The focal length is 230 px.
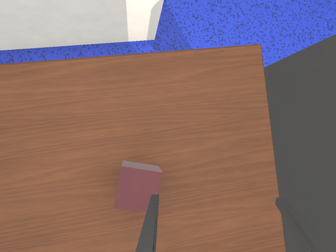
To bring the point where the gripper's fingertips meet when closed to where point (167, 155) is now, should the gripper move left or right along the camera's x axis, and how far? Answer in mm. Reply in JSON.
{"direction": "left", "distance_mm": 29}

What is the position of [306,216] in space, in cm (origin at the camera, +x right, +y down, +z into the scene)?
(22.4, 14.6, 37.4)

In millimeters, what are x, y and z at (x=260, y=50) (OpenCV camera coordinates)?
(100, -81, 250)

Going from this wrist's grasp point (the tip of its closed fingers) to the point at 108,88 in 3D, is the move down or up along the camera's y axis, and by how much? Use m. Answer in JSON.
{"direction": "up", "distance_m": 0.078}

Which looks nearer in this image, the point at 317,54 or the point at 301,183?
the point at 317,54

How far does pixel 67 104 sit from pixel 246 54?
0.189m

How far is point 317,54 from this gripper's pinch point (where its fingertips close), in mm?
286

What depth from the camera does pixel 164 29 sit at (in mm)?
1174

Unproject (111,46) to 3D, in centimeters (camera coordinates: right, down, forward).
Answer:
(-27.6, -38.9, 113.4)

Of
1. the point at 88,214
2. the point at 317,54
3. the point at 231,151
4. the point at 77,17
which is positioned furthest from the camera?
the point at 77,17

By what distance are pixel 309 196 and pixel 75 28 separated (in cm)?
96.3

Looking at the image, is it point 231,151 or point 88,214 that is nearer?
point 88,214

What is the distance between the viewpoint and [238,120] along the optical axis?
9.66 inches

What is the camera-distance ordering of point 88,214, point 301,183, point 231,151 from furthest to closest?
point 301,183 → point 231,151 → point 88,214

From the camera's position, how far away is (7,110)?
0.698 ft

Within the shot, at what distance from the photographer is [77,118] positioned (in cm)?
22.2

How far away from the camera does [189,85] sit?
23.8cm

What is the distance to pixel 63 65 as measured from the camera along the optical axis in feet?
0.723

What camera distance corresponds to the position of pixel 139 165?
0.213 meters

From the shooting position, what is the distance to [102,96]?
0.739ft

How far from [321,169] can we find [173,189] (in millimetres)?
236

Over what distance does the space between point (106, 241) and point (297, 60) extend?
14.02 inches

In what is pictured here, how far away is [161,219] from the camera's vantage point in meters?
0.232

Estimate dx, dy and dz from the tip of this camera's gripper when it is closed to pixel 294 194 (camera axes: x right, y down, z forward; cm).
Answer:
(18.8, 7.5, 26.3)

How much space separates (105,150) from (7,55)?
1134 mm

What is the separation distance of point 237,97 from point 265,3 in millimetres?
1277

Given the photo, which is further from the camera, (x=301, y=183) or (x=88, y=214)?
(x=301, y=183)
